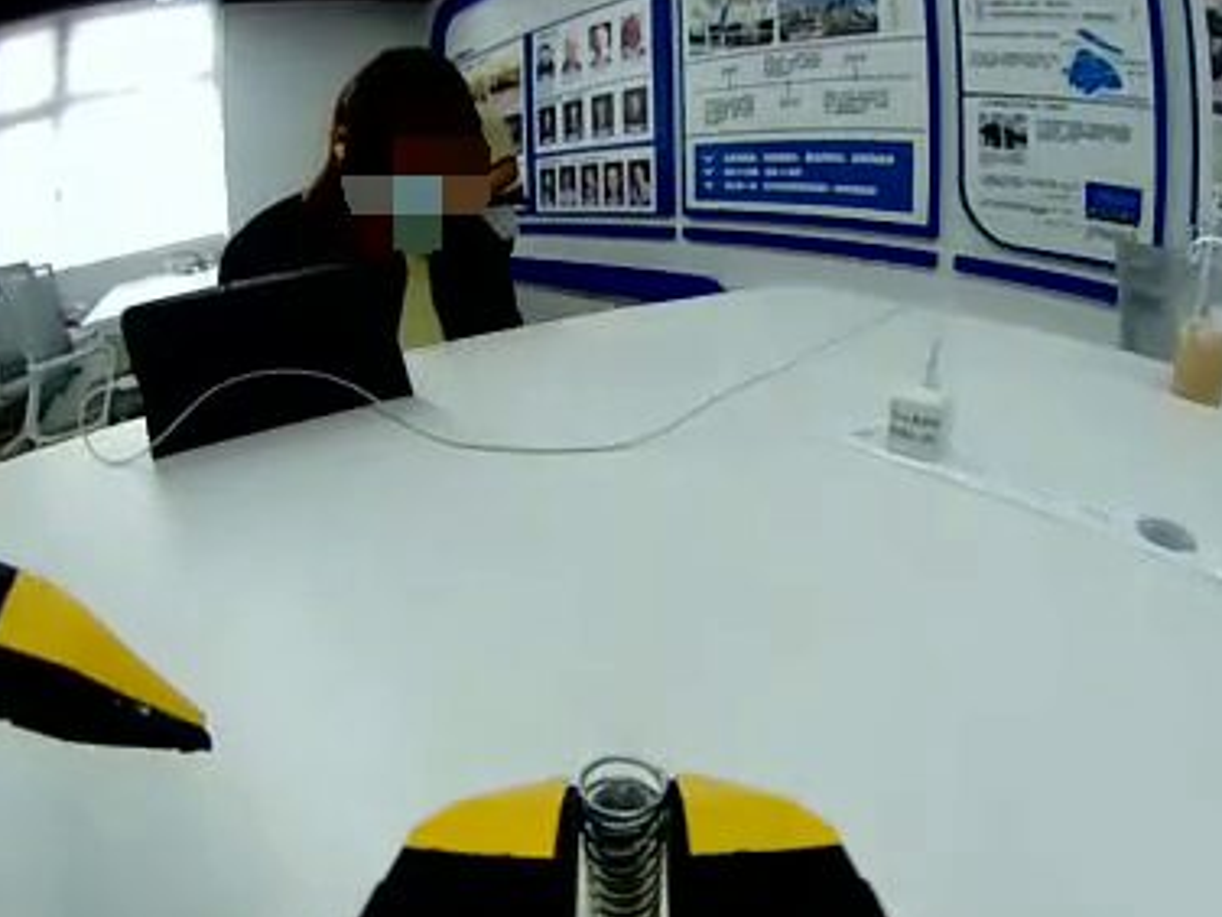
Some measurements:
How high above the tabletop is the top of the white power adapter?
4.0 centimeters

